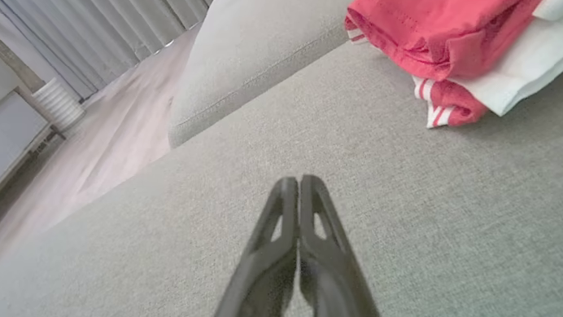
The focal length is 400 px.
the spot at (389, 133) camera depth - 24.4 cm
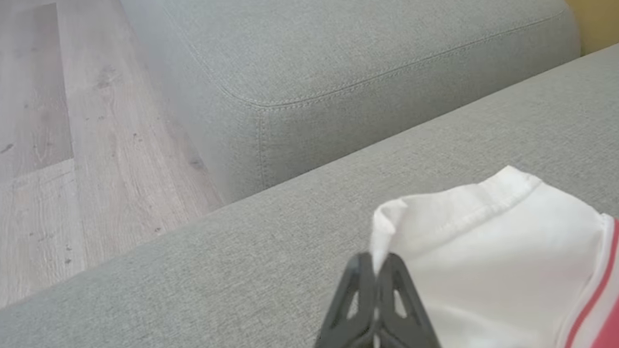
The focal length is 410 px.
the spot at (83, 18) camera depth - 173.4 cm
